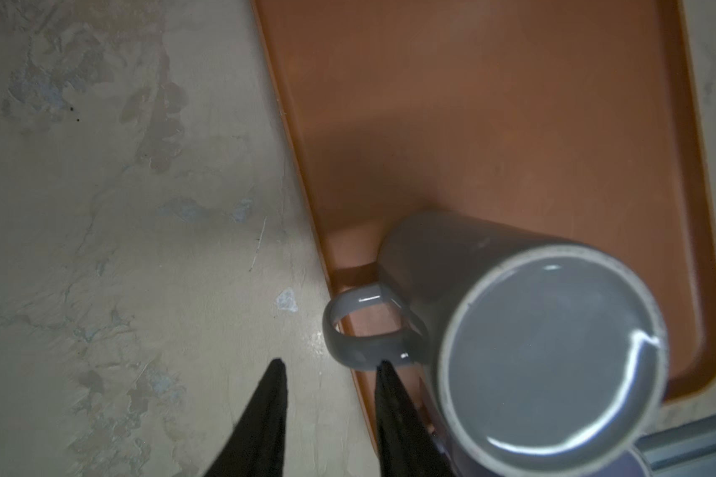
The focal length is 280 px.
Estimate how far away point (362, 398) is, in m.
0.203
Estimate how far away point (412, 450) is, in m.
0.059
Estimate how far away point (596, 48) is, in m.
0.192
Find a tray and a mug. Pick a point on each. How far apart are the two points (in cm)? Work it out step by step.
Tray: at (497, 97), depth ≈ 19.3 cm
Mug: at (533, 333), depth ≈ 8.3 cm
Difference across the image ≈ 12.0 cm
Depth difference = 19.3 − 8.3 = 11.0 cm
Total distance = √(difference across the image² + depth difference²) = √(12.0² + 11.0²) = 16.3 cm
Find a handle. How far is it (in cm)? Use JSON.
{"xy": [360, 352], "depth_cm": 11.9}
